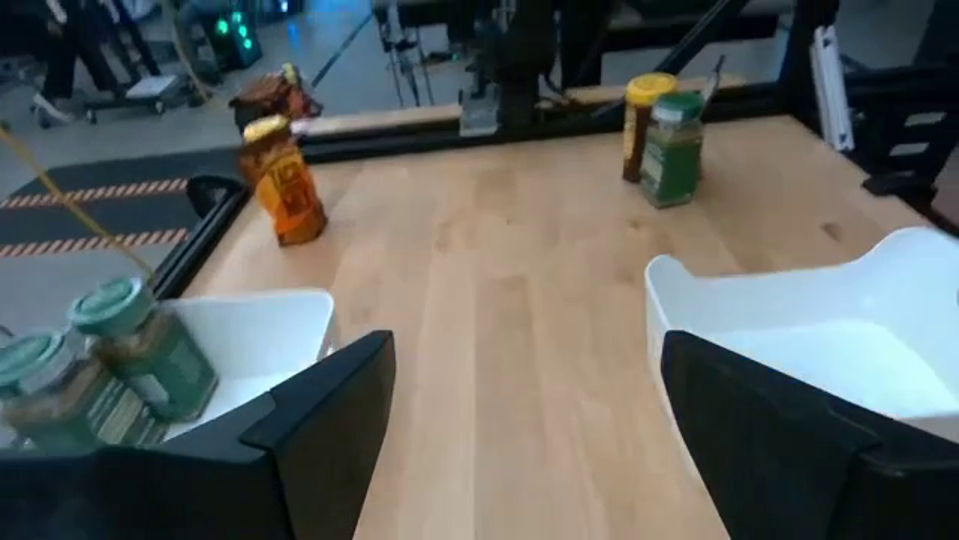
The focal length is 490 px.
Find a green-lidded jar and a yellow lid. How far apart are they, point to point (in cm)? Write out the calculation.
Green-lidded jar: at (141, 342), depth ≈ 31.0 cm
Yellow lid: at (651, 84), depth ≈ 48.8 cm
Difference across the image ≈ 45.5 cm
Depth difference = 48.8 − 31.0 = 17.8 cm
Total distance = √(difference across the image² + depth difference²) = √(45.5² + 17.8²) = 48.9 cm
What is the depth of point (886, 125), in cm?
63.9
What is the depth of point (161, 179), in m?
2.887
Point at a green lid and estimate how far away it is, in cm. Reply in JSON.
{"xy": [108, 312], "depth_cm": 29.7}
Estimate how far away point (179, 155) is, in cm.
314.8
